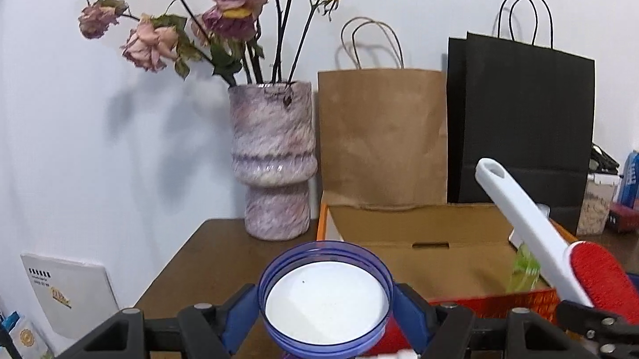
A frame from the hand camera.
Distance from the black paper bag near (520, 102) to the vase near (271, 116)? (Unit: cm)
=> 37.7 cm
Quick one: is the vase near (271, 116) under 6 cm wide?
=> nope
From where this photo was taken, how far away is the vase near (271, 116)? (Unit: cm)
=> 44.2 cm
